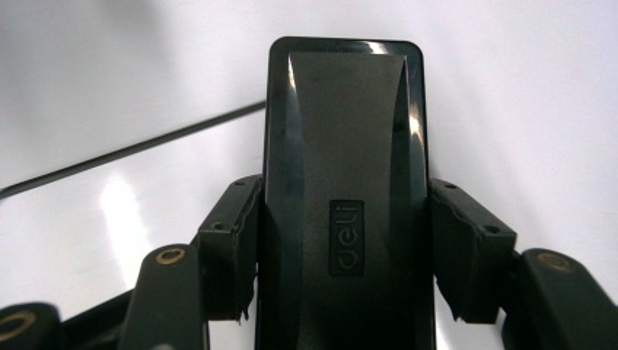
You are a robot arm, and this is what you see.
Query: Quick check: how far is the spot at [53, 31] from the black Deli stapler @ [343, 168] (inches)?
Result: They're about 5.1 inches apart.
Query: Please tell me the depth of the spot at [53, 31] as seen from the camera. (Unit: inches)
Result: Looks like 4.8 inches.
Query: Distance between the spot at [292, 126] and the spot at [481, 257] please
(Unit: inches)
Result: It's about 2.1 inches.
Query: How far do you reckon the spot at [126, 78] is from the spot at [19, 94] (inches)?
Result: Looks like 1.5 inches.
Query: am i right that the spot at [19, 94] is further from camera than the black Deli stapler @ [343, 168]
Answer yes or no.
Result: Yes.
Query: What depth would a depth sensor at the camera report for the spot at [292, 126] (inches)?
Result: The spot at [292, 126] sits about 3.3 inches away.
